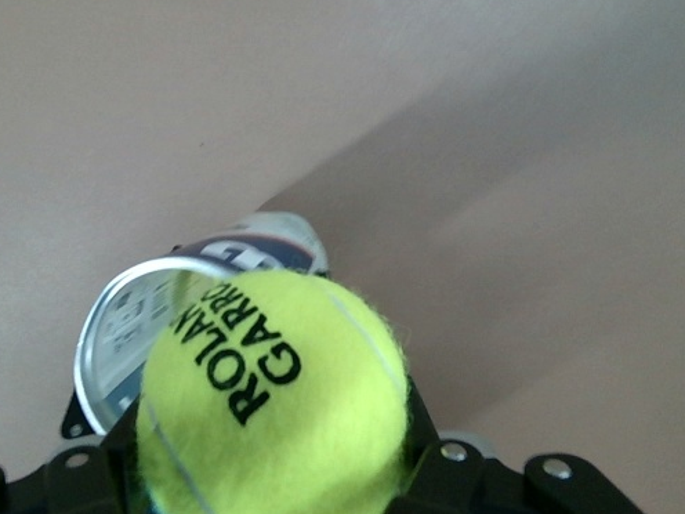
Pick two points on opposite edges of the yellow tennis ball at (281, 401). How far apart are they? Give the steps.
Real size ~ 5.7 cm
Opposite edges: (140, 401), (405, 401)
Size in pixels = 405 - 140 = 265 px
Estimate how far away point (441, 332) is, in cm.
38.6
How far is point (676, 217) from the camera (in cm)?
36.4
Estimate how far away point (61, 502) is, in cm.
9.6
